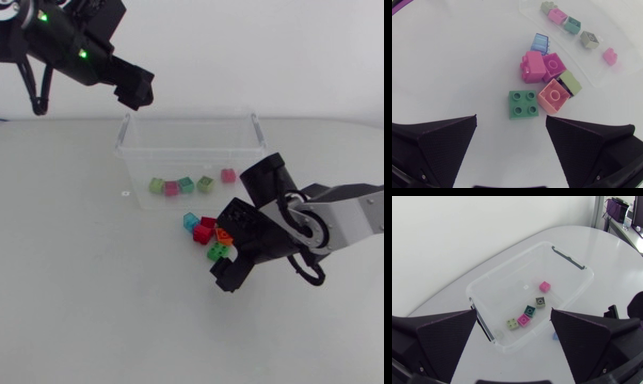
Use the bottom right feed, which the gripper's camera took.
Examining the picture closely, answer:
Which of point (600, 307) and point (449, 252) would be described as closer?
point (600, 307)

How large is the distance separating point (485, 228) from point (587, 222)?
1195mm

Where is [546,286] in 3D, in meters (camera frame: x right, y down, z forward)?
(0.110, -0.012, 0.434)

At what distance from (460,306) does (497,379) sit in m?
0.322

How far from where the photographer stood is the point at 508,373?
0.302 m

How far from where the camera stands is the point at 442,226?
354 mm

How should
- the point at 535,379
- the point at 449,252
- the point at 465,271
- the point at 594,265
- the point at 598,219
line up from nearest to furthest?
the point at 535,379 < the point at 449,252 < the point at 594,265 < the point at 465,271 < the point at 598,219

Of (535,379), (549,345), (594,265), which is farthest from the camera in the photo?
(594,265)

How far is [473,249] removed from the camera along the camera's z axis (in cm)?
52.0

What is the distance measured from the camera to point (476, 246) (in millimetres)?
518

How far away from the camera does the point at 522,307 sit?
42.5 cm

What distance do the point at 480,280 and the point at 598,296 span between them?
43.3 centimetres

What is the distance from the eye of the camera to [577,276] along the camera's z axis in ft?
1.042

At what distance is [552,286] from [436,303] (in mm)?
535

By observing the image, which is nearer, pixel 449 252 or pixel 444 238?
pixel 444 238

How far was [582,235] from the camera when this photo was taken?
0.635 m

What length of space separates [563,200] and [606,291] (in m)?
0.682

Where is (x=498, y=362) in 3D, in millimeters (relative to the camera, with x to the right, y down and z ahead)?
(-59, 229, 326)

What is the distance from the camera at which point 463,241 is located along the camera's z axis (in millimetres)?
459

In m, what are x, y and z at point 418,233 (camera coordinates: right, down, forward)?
(-0.377, -0.207, 0.302)

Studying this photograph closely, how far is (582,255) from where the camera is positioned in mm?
532

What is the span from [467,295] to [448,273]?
0.336 meters

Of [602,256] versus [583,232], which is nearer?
[602,256]
